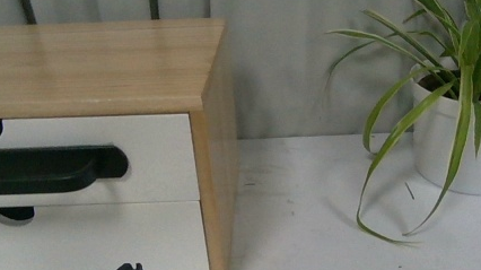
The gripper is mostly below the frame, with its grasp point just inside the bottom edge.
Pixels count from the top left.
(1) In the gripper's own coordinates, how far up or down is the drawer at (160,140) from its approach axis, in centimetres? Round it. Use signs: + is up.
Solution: -9
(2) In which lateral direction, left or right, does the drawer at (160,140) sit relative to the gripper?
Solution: left
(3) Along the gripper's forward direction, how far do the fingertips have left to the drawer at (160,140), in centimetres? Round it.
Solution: 23
